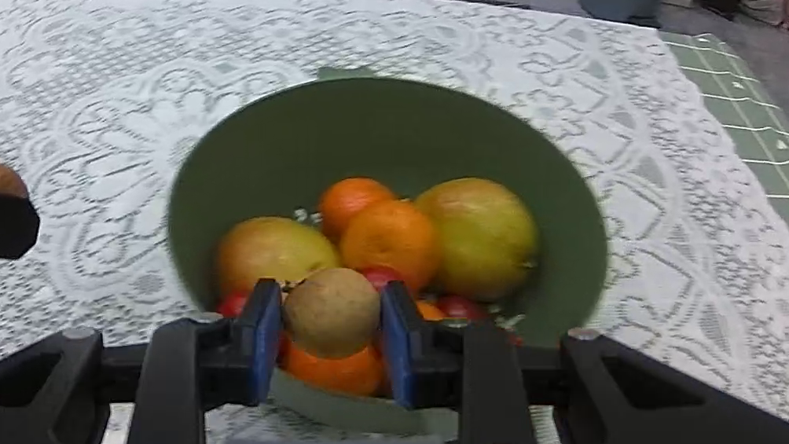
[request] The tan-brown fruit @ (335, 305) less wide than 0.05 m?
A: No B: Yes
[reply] B
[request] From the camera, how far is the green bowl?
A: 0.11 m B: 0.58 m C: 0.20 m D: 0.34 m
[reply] D
